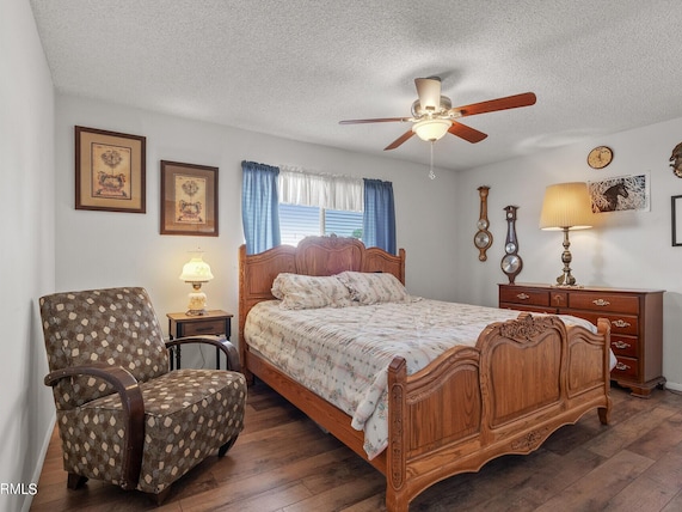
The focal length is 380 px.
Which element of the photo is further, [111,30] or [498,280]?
[498,280]

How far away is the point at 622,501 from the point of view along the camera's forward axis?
1955mm

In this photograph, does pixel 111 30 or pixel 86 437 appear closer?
pixel 86 437

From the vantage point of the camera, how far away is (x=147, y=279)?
11.4ft

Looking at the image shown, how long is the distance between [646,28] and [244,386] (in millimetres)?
3225

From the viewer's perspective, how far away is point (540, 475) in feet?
7.16

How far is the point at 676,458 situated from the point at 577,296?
1727mm

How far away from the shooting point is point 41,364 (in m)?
2.43

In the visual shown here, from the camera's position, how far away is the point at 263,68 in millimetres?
2690

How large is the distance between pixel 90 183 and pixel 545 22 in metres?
3.55

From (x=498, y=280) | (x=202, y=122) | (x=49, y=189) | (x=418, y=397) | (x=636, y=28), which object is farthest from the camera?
(x=498, y=280)

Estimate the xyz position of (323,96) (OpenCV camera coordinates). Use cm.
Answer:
(-15, -132, 314)

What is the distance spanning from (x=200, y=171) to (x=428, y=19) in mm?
2528

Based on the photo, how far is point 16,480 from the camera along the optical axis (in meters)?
1.67

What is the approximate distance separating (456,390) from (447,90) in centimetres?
227

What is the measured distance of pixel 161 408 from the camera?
75.3 inches

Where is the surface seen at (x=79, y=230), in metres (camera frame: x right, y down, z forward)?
(-2.23, -0.22, 3.19)

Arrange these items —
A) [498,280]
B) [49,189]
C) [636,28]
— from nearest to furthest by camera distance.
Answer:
[636,28] < [49,189] < [498,280]

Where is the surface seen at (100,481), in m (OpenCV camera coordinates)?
(-1.29, 1.21, 2.01)

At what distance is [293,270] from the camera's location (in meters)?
4.12

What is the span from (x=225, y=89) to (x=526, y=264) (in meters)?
4.07

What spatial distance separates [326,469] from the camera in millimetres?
2226

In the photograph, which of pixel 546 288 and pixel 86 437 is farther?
pixel 546 288
